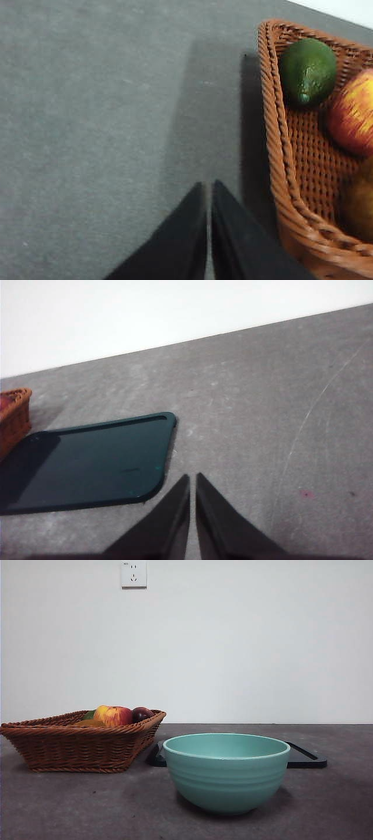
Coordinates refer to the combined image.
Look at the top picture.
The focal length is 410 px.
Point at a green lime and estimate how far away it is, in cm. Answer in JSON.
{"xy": [309, 71], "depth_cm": 36.9}
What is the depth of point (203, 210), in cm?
10.3
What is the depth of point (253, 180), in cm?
30.9
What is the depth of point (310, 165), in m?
0.332
